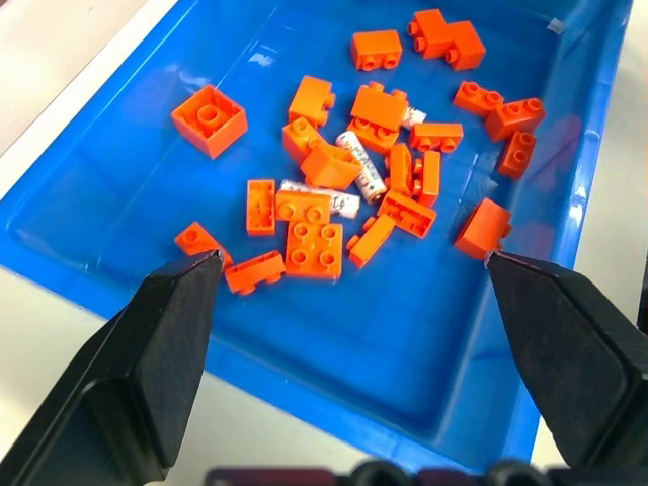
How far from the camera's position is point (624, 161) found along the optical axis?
262 millimetres

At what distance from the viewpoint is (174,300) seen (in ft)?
0.238

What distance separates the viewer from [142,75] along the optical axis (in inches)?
7.70

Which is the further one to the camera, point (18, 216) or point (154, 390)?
point (18, 216)

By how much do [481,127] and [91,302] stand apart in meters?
0.243

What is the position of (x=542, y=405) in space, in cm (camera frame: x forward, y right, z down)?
(7.9, 4.4, 3.2)

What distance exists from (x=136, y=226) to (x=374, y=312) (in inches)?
5.44

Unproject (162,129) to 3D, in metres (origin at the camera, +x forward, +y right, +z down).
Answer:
(0.226, -0.091, -0.066)

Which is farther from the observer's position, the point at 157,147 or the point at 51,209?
the point at 157,147

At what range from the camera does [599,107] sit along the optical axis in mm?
204

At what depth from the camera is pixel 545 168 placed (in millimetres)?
220

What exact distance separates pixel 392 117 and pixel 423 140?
0.024 m

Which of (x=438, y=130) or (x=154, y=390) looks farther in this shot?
(x=438, y=130)

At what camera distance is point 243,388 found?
0.142m

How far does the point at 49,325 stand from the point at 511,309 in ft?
0.704

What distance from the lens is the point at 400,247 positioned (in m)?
0.227

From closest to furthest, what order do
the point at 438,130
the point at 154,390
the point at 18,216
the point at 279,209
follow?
the point at 154,390 → the point at 18,216 → the point at 279,209 → the point at 438,130

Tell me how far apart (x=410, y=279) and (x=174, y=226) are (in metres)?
0.134

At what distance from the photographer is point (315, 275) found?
209 mm

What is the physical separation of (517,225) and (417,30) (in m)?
0.159

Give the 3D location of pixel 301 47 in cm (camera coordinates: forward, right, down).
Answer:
(27.8, -1.5, -13.9)

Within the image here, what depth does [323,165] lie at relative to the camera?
0.703 feet

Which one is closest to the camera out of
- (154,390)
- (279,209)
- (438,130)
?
(154,390)
